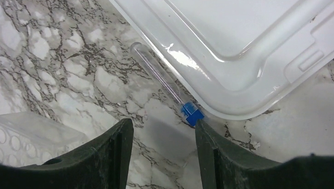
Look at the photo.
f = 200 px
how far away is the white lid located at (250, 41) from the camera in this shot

Close to 13.5 cm.

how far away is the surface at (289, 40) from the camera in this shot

Close to 12.7 cm.

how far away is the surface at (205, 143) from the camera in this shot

Close to 10.1 cm.

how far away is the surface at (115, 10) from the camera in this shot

Close to 17.8 cm.

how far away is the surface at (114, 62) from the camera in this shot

Close to 18.2 cm.

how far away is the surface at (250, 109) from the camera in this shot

Close to 13.7 cm.

